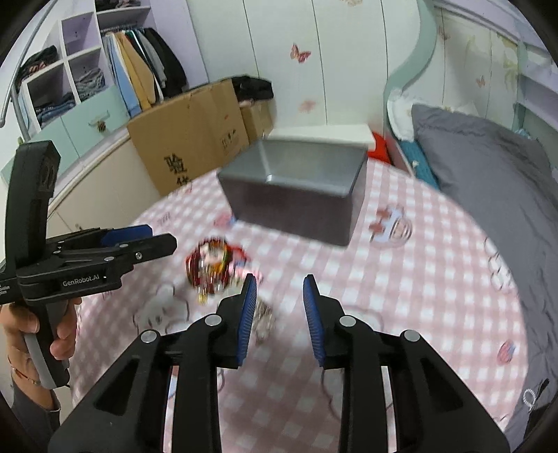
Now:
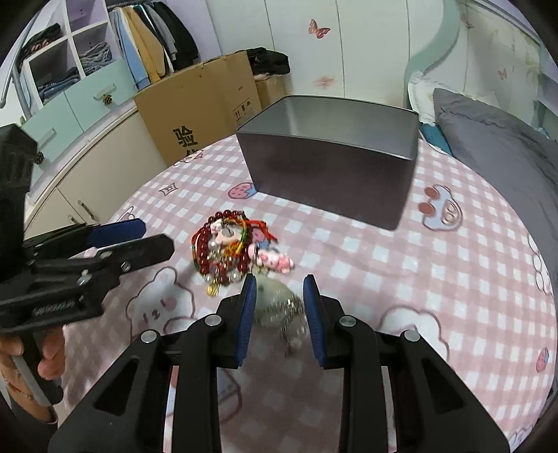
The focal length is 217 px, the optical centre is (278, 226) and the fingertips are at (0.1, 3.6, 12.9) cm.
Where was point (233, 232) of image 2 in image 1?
[217, 254]
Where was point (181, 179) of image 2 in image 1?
[174, 210]
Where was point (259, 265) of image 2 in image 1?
[236, 280]
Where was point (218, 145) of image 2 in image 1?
[205, 179]
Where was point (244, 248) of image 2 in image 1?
[226, 267]
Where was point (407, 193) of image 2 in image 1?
[358, 217]
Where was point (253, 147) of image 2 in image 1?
[232, 186]
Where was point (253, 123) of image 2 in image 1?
[232, 166]
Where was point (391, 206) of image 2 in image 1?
[339, 230]
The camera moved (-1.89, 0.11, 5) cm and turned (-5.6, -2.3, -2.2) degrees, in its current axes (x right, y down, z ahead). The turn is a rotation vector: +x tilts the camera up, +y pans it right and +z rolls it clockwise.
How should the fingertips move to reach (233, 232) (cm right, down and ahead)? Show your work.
In image 1: (217, 254)
Lens distortion: small
Corrected for the turn = (217, 254) rotated by (5.6, 2.3, 2.2) degrees = (226, 230)
Parallax in x = 226 - 233 = -7 px, too small to triangulate
Depth: about 17.8 cm
Right of the camera = (x - centre x) * depth / focal length = (233 - 278) * 17.8 / 217 = -3.7 cm
Down from the camera = (y - centre y) * depth / focal length = (232 - 226) * 17.8 / 217 = 0.5 cm
From the fingertips = (right, down, depth) - fingertips = (-3.7, 0.5, 17.8) - (0.1, 3.6, 12.9) = (-3.8, -3.1, 4.9) cm
Would closing now pinch that exact spot? no
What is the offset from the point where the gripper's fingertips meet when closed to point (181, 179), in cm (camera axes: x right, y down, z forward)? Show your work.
In image 1: (174, 210)
Lens distortion: small
Corrected for the turn = (174, 210) rotated by (5.6, 2.3, 2.2) degrees = (184, 185)
Parallax in y = 185 - 179 = 6 px, too small to triangulate
Depth: about 26.2 cm
Right of the camera: about -12.9 cm
Down from the camera: about -6.3 cm
From the fingertips = (right, down, depth) - fingertips = (-12.9, -6.3, 26.2) - (0.1, 3.6, 12.9) = (-13.0, -9.9, 13.3) cm
Would closing now pinch that exact spot? no
